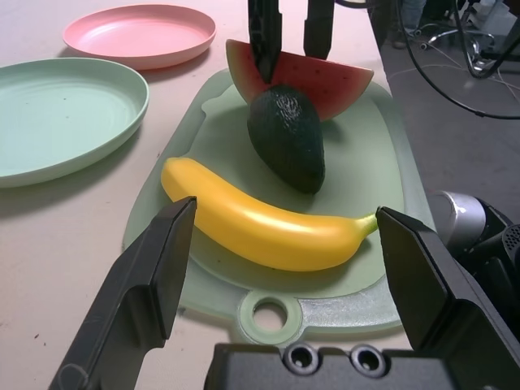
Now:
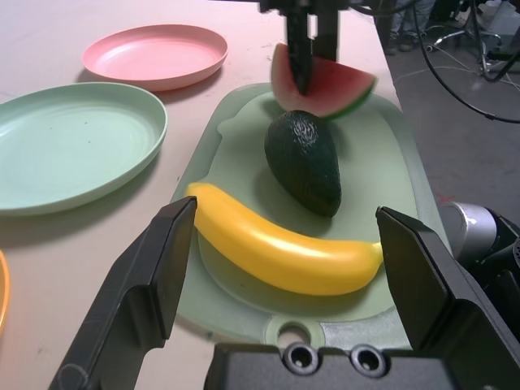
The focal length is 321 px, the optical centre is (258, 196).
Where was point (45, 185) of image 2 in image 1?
[16, 159]
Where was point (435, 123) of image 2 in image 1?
[427, 120]
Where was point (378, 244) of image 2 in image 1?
[361, 220]
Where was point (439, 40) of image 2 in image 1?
[434, 38]
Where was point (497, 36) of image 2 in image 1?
[491, 35]
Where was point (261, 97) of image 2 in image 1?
hidden
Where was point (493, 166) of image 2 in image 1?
[484, 164]
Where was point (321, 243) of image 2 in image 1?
[302, 218]
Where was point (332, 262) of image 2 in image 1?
[312, 235]
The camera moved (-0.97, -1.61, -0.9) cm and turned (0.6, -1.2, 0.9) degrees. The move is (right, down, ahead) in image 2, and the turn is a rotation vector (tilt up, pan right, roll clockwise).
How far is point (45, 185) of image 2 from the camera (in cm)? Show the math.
Same point in image 1: (16, 159)
Lens distortion: small
With the camera's turn undone = (16, 159) rotated by (-0.6, 1.2, -0.9) degrees = (26, 167)
Parallax in x = 26 - 45 = -19 px
Pixels from centre = 26 - 258 = -232 px
Depth = (focal length * move right - pixels from centre * move ahead) / parallax = (321 * (-0.97) - (-232) * (-0.9)) / (-19) = (-311.37 - 208.8) / (-19) = -520.17 / (-19) = 27.4 cm
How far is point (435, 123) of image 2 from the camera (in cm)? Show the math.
Same point in image 1: (427, 120)
Lens distortion: small
With the camera's turn undone = (427, 120) rotated by (-0.6, 1.2, -0.9) degrees = (434, 120)
Parallax in y = 120 - 123 = -3 px, too small to triangulate
Depth by eye: about 175.9 cm
